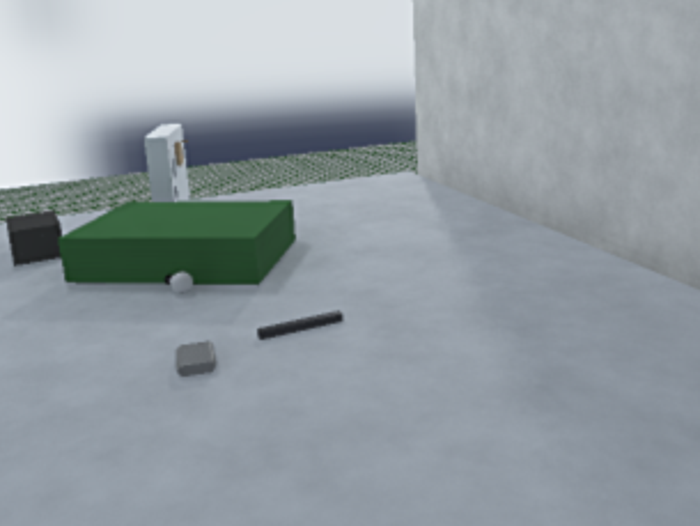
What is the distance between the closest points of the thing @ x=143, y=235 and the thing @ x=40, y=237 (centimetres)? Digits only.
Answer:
6.1
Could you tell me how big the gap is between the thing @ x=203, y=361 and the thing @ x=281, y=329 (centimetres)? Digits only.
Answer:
4.6
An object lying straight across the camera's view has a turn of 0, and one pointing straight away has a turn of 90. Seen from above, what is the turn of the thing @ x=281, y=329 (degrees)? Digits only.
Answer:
24
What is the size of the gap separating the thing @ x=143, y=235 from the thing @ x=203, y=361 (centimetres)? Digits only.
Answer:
17.0
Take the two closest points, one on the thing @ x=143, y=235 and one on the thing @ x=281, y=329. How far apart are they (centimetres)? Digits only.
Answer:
13.8
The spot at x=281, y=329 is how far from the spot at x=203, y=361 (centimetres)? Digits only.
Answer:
9.5
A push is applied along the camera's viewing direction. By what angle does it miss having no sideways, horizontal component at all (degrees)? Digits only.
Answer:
71
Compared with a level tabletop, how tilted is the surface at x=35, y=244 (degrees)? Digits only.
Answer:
90
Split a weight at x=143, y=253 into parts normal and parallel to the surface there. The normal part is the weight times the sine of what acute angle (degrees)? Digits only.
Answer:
0
